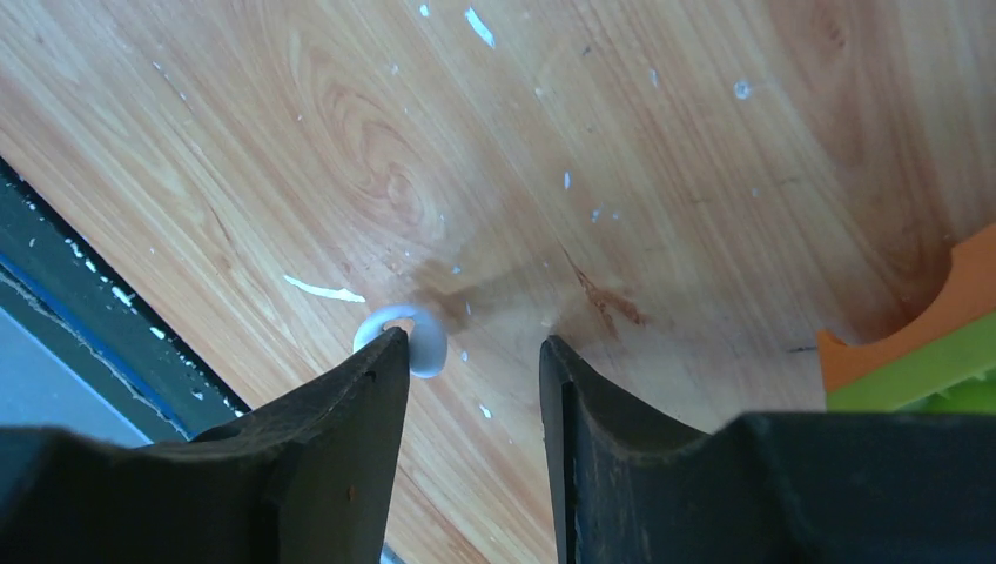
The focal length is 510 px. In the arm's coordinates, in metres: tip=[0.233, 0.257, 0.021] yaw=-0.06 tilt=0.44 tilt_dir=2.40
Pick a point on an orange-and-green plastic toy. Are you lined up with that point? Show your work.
Orange-and-green plastic toy: pixel (917, 354)
Where the gripper would land: (483, 322)
Error right in the image ≈ 0.093 m
Error up in the image ≈ 0.039 m, ignoring height (the point only appears below the landing spot because of the viewpoint)
Image right, in the arm's axes = (cos(yaw), sin(yaw)) = (cos(-0.06), sin(-0.06)) = (0.998, -0.060)
Image up, in the arm's axes = (-sin(yaw), cos(yaw)) = (0.060, 0.998)
Move = error right × image right + error up × image up = 0.093 × (0.998, -0.060) + 0.039 × (0.060, 0.998) = (0.095, 0.033) m
New position = tip + move = (0.233, 0.257) + (0.095, 0.033) = (0.328, 0.290) m
Distance to move = √(0.095² + 0.033²) = 0.101 m
Lined up (within 0.02 m)? 0.101 ≥ 0.02, so no
